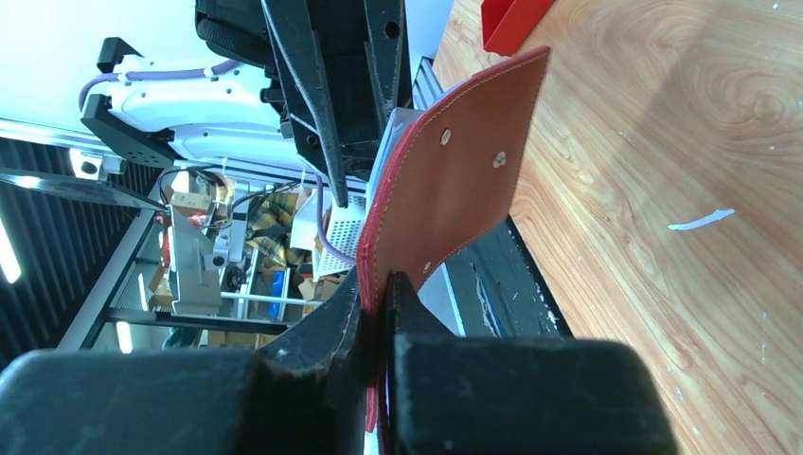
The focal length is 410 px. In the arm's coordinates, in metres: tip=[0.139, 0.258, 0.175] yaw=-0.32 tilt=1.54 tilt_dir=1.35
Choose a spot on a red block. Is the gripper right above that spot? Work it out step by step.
Red block: pixel (514, 18)
Where the gripper would land: (706, 324)
Gap right in the image ≈ -0.030 m
Gap up in the image ≈ 0.301 m
Image right, in the arm's axes = (cos(yaw), sin(yaw)) = (cos(-0.32), sin(-0.32)) = (0.949, -0.315)
Image up, in the arm's axes = (-sin(yaw), cos(yaw)) = (0.315, 0.949)
Move = gap right × image right + gap up × image up = -0.030 × (0.949, -0.315) + 0.301 × (0.315, 0.949) = (0.066, 0.295) m
New position = tip + move = (0.139, 0.258) + (0.066, 0.295) = (0.205, 0.553) m
Distance to move = √(0.066² + 0.295²) = 0.302 m
Lined up (within 0.02 m)? 0.302 ≥ 0.02, so no
